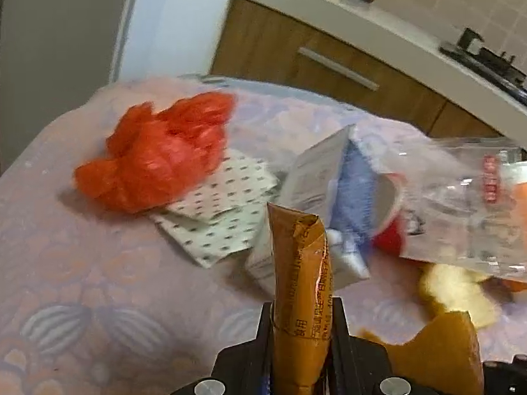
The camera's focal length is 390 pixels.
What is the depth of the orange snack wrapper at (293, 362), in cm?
9.2
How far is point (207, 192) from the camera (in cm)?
24.8
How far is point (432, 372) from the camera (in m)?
0.158
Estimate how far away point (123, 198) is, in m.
0.194
